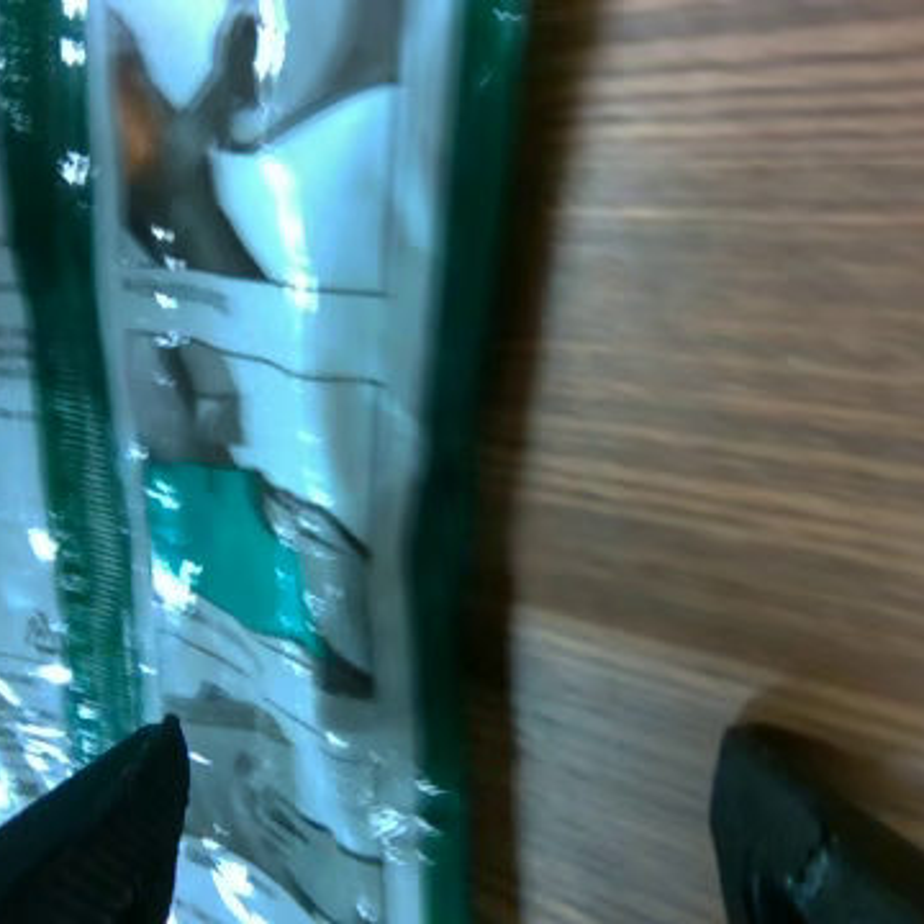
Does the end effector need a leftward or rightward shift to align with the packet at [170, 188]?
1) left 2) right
1) left
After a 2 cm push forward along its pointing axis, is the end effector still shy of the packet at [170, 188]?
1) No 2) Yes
2) Yes
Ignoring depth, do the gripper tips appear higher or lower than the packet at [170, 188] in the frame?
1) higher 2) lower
2) lower
